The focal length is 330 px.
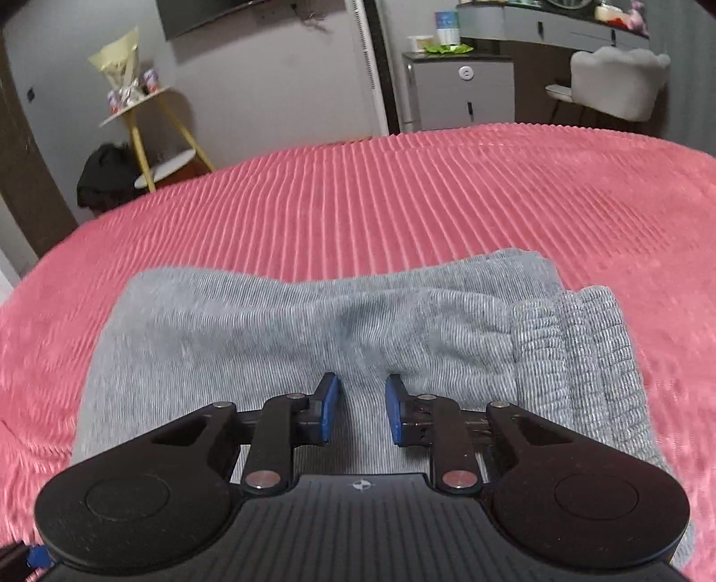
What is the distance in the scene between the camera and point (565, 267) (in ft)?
0.696

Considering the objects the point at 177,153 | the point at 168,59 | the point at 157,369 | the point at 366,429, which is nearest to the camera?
the point at 366,429

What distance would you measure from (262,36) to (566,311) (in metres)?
1.801

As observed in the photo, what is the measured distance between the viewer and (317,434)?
0.091 m

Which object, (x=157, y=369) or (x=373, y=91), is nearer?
(x=157, y=369)

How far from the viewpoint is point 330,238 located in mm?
281

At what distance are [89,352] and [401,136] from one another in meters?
0.467

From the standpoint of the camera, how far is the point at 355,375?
129 millimetres

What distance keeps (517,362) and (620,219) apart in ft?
0.803

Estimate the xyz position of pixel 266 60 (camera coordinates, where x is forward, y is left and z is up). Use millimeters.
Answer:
(1286, 486, 1229)

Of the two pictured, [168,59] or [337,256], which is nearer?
[337,256]

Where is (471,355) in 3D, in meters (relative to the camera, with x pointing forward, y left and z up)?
(0.119, -0.041, -0.019)

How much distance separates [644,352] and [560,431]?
0.152 meters

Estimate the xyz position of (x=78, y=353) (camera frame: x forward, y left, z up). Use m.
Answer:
(0.250, 0.296, -0.050)

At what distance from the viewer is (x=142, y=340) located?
0.538ft

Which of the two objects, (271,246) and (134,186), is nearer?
(271,246)

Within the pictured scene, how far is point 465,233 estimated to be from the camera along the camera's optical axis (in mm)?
257

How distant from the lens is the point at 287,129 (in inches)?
62.05

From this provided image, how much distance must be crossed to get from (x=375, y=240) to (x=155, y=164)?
1896 mm

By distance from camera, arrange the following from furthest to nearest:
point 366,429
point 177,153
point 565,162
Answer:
point 177,153 → point 565,162 → point 366,429

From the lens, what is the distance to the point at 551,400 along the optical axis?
10.7 cm

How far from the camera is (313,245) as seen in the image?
281 millimetres

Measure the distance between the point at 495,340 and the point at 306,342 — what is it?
0.241 feet
